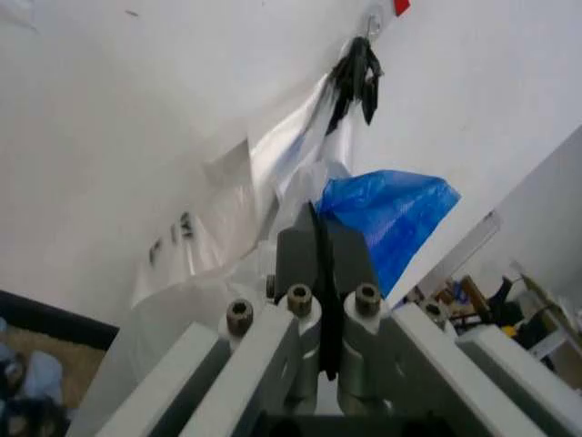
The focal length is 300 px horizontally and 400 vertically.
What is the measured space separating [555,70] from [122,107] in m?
0.739

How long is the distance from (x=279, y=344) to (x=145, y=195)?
1.458ft

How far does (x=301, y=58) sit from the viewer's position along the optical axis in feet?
1.364

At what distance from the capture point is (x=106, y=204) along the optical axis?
0.441m

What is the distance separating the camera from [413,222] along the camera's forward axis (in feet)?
0.455

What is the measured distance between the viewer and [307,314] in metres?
0.086

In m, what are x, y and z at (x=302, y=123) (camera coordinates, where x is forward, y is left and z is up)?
(0.403, -0.017, 0.099)

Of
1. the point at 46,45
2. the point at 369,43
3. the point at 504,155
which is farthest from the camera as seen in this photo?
the point at 504,155

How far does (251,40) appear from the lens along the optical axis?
0.387 metres

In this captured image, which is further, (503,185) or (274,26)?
(503,185)

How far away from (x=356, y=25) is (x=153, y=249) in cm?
39.9

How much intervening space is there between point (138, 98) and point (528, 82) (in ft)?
2.190

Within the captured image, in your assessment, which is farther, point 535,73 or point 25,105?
point 535,73

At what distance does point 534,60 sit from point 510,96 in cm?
5.3

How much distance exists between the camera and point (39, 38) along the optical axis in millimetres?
327

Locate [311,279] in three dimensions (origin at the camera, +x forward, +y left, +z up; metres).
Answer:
(0.096, -0.007, -0.014)

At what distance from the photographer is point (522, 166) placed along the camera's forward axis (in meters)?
0.662

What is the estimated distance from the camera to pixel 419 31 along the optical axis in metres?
0.444

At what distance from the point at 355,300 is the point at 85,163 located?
1.457 feet

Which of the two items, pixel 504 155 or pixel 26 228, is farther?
pixel 504 155

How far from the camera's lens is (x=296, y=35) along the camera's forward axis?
400 millimetres

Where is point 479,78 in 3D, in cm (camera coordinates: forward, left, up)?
(51.5, -33.2, 18.6)

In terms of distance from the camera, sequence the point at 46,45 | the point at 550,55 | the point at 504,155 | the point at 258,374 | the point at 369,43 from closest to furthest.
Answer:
the point at 258,374 → the point at 46,45 → the point at 369,43 → the point at 550,55 → the point at 504,155
